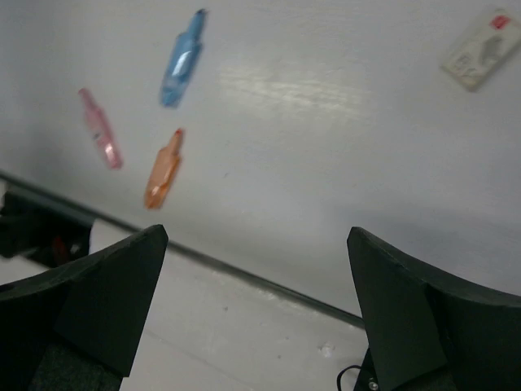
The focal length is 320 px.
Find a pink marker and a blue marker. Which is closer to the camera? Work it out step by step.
Pink marker: pixel (100, 129), depth ≈ 42.2 cm
Blue marker: pixel (181, 59), depth ≈ 35.6 cm
Depths: 35.6 < 42.2
Closer to the camera: blue marker
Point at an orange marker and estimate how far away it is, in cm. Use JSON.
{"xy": [163, 169], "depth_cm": 39.5}
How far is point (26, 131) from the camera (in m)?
0.495
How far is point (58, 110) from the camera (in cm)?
46.0
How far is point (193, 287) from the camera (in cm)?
41.4
